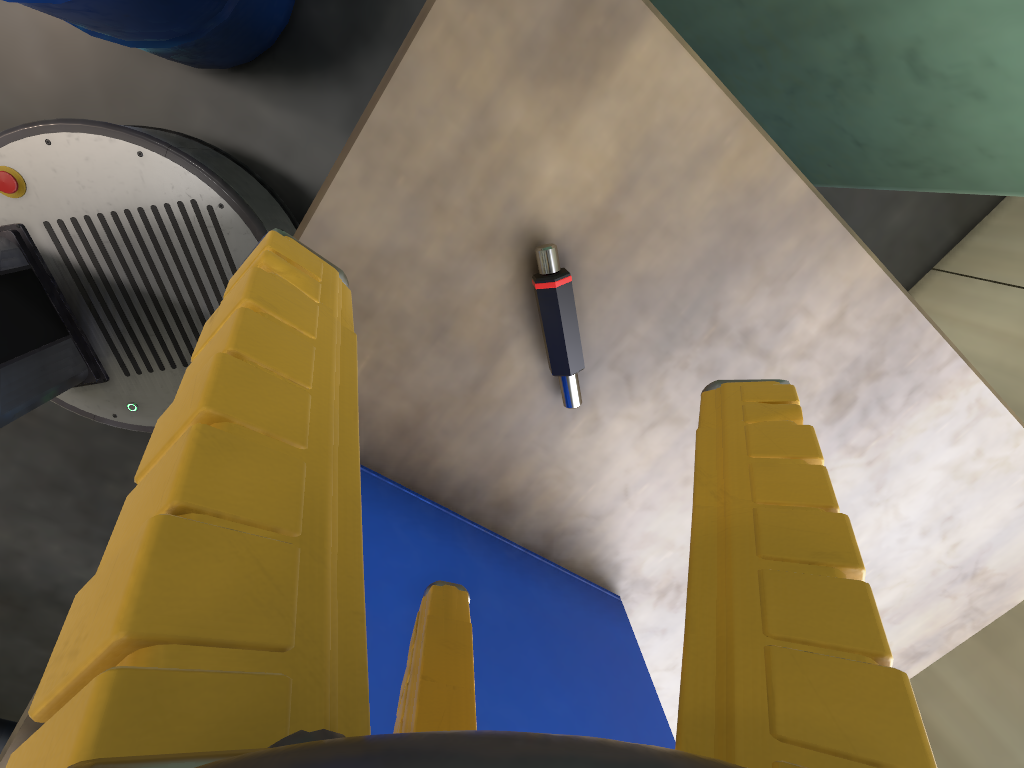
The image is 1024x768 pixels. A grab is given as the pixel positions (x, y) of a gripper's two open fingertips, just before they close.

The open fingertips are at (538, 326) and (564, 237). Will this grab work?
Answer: No

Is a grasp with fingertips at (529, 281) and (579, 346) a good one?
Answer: No

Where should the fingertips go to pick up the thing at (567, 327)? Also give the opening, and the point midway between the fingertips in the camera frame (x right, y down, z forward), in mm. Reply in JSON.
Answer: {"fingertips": [[519, 315], [590, 299]], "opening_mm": 43, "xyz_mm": [25, -44, 273]}

